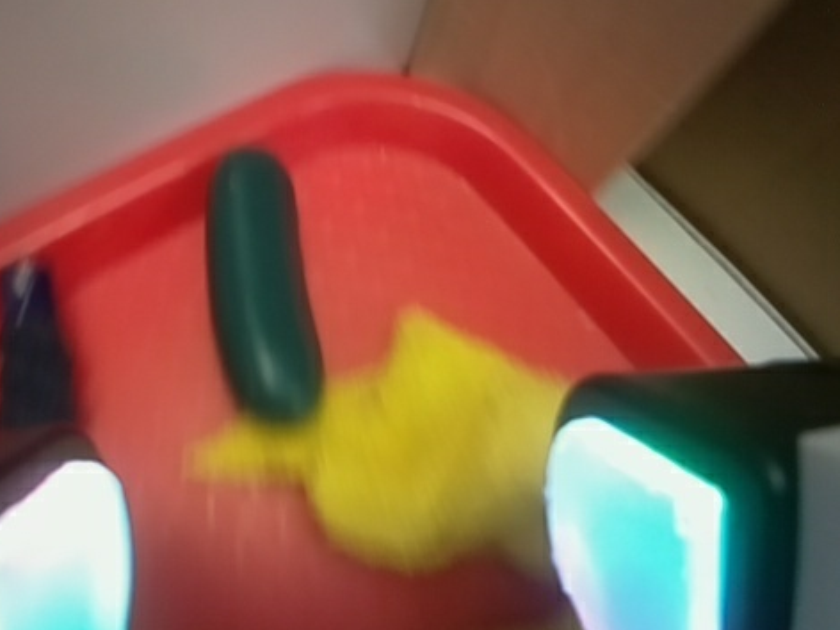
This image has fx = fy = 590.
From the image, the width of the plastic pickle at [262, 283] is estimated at 0.02 m.
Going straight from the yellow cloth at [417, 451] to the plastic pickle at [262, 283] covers 0.05 m.
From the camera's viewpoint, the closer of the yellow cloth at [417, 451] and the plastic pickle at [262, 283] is the yellow cloth.
